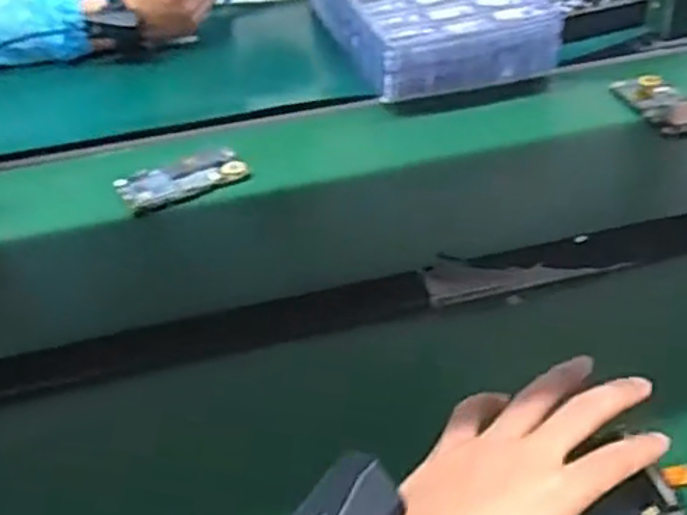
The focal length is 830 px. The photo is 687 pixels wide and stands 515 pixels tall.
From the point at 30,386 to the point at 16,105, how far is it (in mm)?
575

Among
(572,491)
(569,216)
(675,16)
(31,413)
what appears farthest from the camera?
(569,216)

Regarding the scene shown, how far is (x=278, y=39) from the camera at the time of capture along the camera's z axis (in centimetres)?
123.5

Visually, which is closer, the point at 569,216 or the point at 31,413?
the point at 31,413

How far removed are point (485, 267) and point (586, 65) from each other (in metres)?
0.436

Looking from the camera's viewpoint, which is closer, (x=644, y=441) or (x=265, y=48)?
(x=644, y=441)

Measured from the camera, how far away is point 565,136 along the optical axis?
103.1cm

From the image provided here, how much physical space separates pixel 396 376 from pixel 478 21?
1.468ft

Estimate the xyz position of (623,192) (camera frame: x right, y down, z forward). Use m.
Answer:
(0.363, -0.084, 1.068)

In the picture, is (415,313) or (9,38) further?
(9,38)

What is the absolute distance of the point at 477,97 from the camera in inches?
37.86

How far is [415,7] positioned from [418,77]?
114 millimetres

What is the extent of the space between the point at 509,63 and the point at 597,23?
0.604 feet

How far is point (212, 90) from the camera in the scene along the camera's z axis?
122.3 centimetres

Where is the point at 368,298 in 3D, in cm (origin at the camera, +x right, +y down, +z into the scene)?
(2.0, 3.4, 68.5)

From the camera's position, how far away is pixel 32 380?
0.641 meters

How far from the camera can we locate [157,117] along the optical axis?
1203 mm

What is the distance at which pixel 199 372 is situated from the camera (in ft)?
2.223

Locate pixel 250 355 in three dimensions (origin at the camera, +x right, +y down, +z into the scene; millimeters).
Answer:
(-77, 81, 685)

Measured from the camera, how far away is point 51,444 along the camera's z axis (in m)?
0.627

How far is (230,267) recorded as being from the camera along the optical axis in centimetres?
99.1

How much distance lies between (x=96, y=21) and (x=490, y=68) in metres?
0.491

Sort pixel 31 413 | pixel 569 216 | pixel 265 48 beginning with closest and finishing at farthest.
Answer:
pixel 31 413 < pixel 569 216 < pixel 265 48
